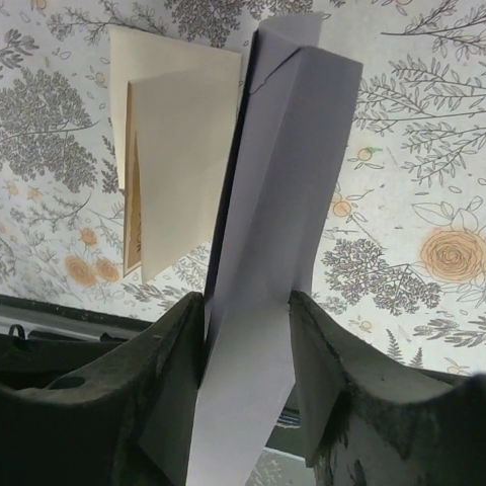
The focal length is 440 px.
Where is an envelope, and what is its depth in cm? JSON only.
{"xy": [174, 76], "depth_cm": 22.0}
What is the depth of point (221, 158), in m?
0.299
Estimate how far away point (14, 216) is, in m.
0.456
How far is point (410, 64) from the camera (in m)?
0.235
